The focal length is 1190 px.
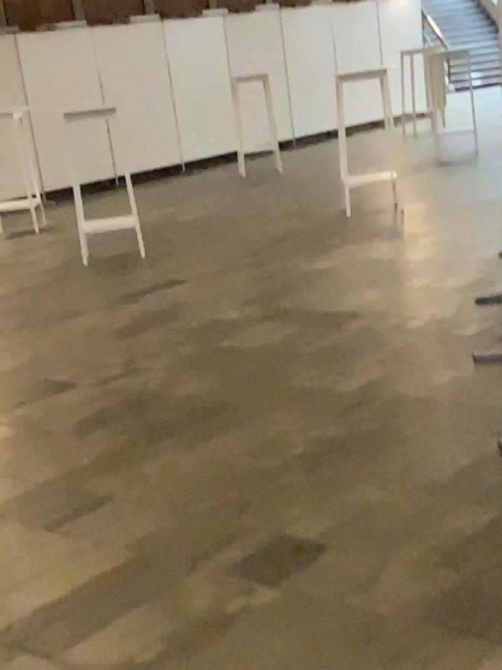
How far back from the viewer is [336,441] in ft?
14.5

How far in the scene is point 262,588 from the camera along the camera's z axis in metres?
3.37

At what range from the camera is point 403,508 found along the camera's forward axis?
12.5 feet

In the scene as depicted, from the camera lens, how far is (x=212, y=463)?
4.34 metres

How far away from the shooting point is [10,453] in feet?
15.2

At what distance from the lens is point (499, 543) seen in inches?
137
